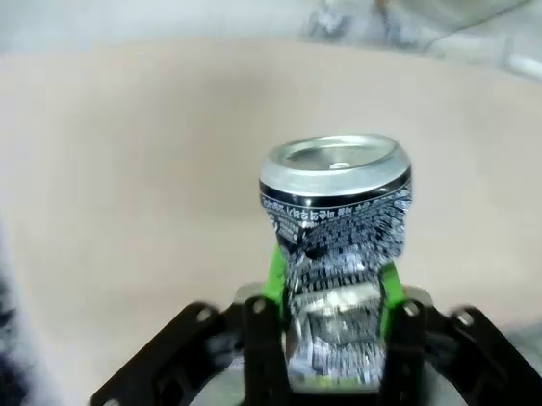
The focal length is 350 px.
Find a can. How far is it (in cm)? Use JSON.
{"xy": [337, 191], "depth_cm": 11.8}
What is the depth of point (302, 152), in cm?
13.9
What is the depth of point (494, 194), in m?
0.323
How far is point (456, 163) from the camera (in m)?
0.306
